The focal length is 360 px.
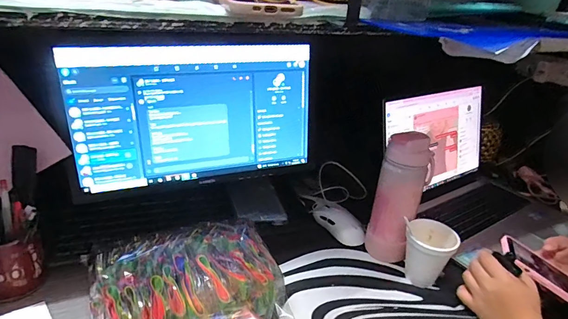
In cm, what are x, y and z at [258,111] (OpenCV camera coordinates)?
(-4.8, -9.1, 68.1)

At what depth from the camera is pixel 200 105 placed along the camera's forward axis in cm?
63.6

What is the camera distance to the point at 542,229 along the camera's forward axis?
0.714 m

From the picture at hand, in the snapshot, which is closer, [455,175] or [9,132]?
[9,132]

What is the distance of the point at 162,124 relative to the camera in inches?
24.29

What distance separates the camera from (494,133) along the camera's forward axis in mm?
989

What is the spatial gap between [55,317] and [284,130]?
468mm

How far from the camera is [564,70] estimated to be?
0.884 m

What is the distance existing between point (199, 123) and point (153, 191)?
0.162 meters

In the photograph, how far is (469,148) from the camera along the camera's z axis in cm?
89.5

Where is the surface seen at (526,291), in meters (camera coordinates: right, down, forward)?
(0.337, 0.185, 0.505)

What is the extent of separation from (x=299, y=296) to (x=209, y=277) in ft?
0.485

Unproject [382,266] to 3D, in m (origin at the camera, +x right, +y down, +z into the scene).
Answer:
(0.172, 0.187, 0.632)

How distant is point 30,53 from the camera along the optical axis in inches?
20.09

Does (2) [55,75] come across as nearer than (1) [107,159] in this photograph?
Yes

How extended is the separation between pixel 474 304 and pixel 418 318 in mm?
85

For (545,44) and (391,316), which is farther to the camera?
(391,316)

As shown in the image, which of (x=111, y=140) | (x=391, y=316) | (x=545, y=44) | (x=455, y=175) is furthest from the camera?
(x=455, y=175)

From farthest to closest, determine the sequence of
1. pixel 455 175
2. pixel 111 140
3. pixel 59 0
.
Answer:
pixel 455 175
pixel 111 140
pixel 59 0

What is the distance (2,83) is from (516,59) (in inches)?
26.26

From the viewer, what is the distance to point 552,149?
2.107 feet

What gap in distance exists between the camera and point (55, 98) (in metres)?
0.545

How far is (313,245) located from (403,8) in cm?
43.6
